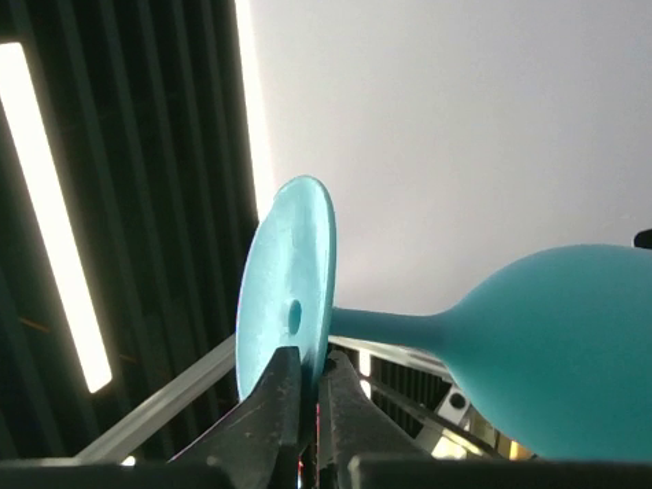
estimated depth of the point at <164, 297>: 2.41 meters.
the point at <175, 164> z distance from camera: 2.27 meters.
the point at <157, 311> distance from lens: 2.40 meters.
